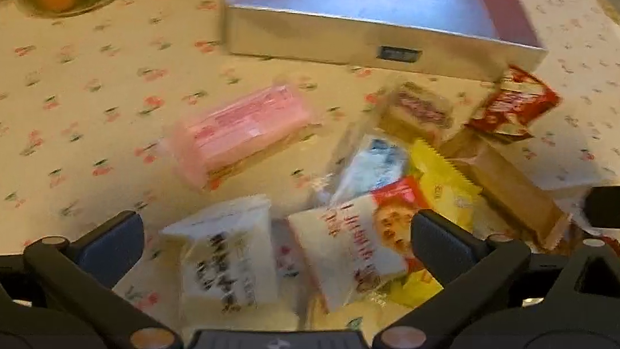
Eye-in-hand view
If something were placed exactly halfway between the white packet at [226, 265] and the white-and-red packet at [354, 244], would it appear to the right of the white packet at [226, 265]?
yes
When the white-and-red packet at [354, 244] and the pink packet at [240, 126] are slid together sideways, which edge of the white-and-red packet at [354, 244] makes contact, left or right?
left
